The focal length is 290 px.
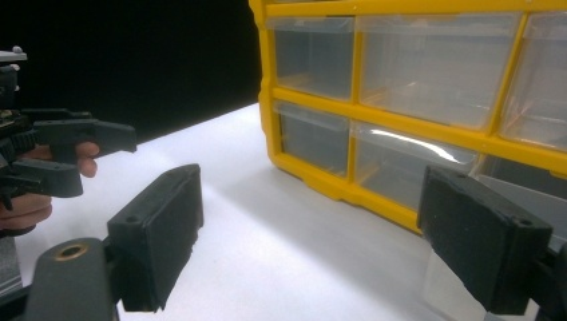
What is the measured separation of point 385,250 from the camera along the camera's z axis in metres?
0.28

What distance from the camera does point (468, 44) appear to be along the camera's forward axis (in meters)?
0.21

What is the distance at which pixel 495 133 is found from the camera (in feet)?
0.70

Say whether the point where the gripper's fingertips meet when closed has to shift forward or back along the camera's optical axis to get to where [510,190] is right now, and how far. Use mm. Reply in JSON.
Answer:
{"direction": "forward", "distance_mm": 85}

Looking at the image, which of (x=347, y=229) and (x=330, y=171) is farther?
(x=330, y=171)

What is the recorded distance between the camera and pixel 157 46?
20.66 inches

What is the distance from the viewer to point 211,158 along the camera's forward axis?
0.47 m

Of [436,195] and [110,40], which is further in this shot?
[110,40]

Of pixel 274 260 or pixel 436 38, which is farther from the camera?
pixel 274 260

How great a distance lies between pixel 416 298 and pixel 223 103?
54.2cm

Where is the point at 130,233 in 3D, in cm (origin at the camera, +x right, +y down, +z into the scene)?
(-3.4, 1.6, 6.4)

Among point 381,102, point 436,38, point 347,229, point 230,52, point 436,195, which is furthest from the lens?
point 230,52

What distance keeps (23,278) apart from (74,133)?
14.9 centimetres

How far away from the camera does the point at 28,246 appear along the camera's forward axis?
0.32 metres

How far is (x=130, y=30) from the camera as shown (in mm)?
489

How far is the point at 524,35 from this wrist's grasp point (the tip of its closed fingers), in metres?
0.18

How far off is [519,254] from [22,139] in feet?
1.10

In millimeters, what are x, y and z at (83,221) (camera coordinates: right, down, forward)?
(-240, 74, 348)

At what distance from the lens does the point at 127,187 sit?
16.04 inches

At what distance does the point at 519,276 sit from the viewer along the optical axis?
6.2cm

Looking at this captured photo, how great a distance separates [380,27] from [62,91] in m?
0.48

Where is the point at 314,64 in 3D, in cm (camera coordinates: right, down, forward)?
(3.5, -10.5, 31.9)

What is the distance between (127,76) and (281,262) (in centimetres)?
43.4

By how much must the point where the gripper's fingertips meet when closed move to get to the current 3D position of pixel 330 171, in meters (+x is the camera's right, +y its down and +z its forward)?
(0.051, 0.008, 0.251)

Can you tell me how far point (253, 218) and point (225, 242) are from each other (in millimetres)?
45

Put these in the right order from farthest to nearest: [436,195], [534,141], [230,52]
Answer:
[230,52], [534,141], [436,195]

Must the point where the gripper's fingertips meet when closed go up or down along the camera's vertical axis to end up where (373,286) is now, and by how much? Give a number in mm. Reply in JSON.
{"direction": "down", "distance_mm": 102}
